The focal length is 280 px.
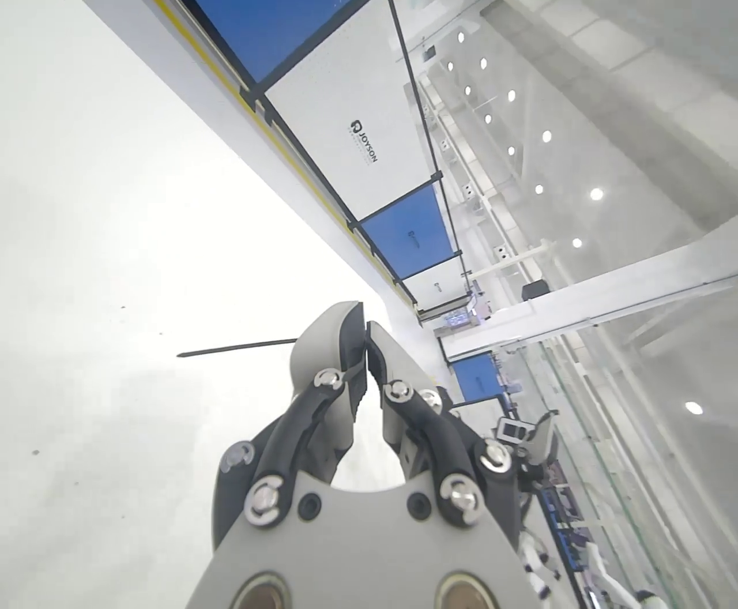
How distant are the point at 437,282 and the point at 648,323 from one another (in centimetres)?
269.9

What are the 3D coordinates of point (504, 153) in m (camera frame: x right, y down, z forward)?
(2.412, -2.942, 4.488)

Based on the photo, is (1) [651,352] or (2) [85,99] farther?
(1) [651,352]

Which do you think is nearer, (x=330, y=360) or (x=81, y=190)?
(x=330, y=360)

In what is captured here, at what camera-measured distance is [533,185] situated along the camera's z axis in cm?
423.5

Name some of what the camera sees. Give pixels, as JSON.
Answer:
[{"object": "zip tie", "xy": [236, 347]}]

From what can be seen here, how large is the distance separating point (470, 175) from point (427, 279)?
2.56 meters

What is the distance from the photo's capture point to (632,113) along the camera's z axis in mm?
2545

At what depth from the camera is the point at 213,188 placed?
29.9 cm

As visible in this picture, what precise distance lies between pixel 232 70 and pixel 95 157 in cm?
201.6

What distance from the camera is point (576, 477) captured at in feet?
12.60

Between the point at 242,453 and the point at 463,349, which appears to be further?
the point at 463,349

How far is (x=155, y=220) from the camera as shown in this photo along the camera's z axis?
0.22m

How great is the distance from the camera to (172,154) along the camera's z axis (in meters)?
0.26

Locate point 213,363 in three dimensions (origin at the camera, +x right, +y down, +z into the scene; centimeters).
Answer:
(-13.3, 3.6, 22.6)

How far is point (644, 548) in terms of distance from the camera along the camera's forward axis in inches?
127.18

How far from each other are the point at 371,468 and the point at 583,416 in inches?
199.03

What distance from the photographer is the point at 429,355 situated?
359.8 centimetres
